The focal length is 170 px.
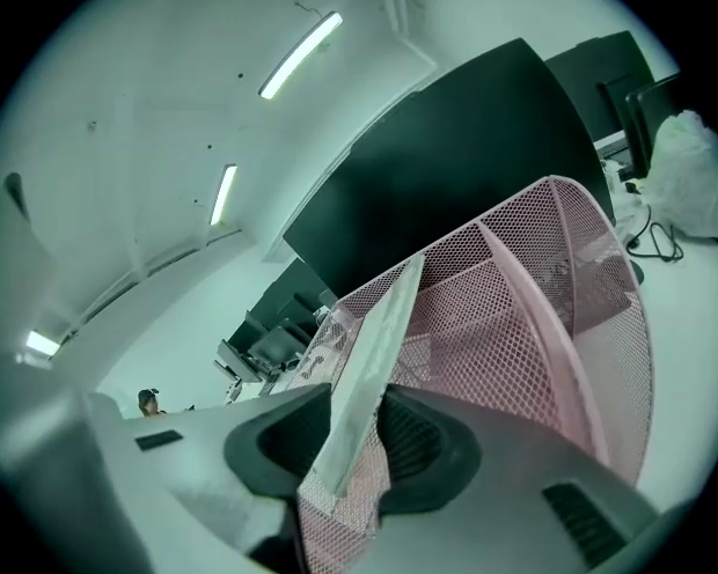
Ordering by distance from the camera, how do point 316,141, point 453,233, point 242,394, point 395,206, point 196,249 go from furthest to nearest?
point 196,249
point 316,141
point 242,394
point 395,206
point 453,233

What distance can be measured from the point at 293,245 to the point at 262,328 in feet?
3.475

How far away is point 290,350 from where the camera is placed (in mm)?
987

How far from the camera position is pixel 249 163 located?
2.367 m

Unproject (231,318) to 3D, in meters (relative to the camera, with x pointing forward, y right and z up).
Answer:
(2.780, -2.372, -0.583)

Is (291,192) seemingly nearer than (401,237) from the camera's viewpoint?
No

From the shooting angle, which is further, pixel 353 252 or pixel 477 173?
pixel 353 252

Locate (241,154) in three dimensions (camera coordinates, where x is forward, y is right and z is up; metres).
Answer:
(2.083, -1.854, 2.133)

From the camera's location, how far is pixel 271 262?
3.957m

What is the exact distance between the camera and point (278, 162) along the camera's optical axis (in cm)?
268.4

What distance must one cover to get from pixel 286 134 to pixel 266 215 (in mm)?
1667

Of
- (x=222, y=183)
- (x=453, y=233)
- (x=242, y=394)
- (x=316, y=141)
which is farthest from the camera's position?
(x=316, y=141)

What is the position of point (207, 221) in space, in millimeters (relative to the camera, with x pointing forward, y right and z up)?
(2587, -2854, 1264)

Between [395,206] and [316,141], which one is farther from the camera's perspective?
[316,141]

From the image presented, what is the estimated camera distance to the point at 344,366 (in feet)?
0.766

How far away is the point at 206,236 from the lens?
2.728 m

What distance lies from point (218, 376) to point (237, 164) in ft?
11.548

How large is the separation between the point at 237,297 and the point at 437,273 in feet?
12.382

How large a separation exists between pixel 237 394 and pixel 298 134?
150.04 inches

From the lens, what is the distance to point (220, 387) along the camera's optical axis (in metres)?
2.150

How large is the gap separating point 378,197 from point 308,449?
0.272 metres

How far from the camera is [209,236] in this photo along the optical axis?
298.2 cm

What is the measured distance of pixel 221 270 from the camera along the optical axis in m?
3.011
